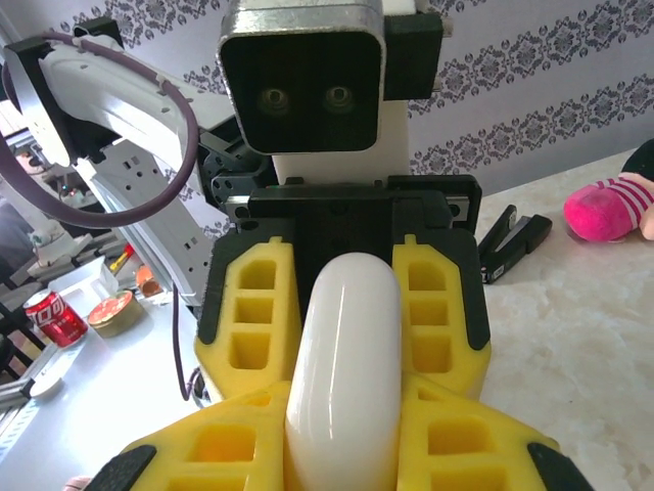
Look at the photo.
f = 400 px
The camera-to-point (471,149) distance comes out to 74.5 centimetres.
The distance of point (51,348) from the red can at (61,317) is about 10.3 centimetres.
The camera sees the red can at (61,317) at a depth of 79.3 centimetres.
